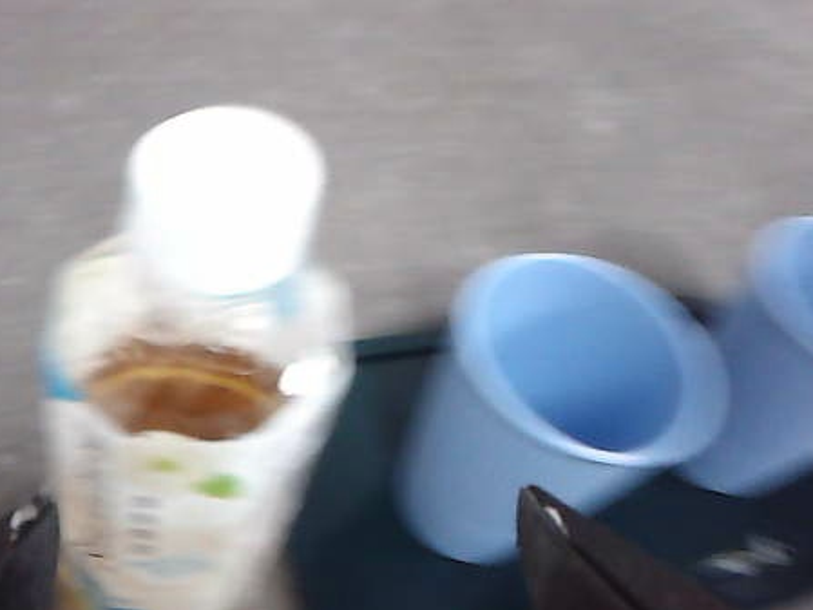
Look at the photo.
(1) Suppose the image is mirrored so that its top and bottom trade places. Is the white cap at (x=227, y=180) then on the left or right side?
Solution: left
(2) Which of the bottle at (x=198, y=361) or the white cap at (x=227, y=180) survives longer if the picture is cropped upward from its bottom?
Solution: the white cap
